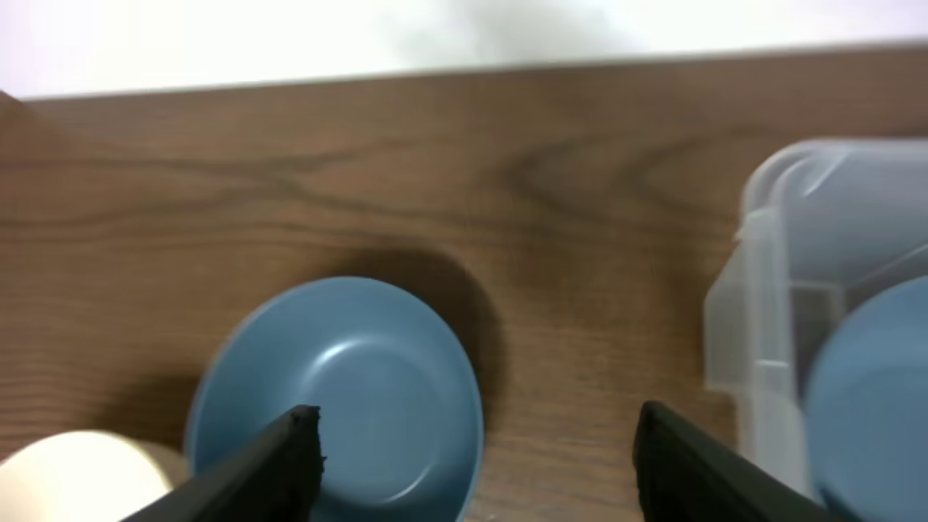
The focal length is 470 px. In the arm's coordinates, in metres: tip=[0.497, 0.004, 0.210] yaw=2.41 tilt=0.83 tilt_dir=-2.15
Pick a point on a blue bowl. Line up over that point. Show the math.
Blue bowl: at (345, 348)
Where the gripper would land: (520, 435)
Gap right in the image ≈ -0.117 m
Gap up in the image ≈ 0.055 m
Image right, in the arm's axes = (cos(yaw), sin(yaw)) = (cos(2.41), sin(2.41)) = (-0.744, 0.668)
Image up, in the arm's axes = (-sin(yaw), cos(yaw)) = (-0.668, -0.744)
Move = gap right × image right + gap up × image up = -0.117 × (-0.744, 0.668) + 0.055 × (-0.668, -0.744) = (0.050, -0.119) m
New position = tip + move = (0.497, 0.004) + (0.050, -0.119) = (0.547, -0.115) m
Distance to move = √(0.050² + (-0.119)²) = 0.129 m
Lined up before the move (within 0.02 m)? 0.129 ≥ 0.02, so no
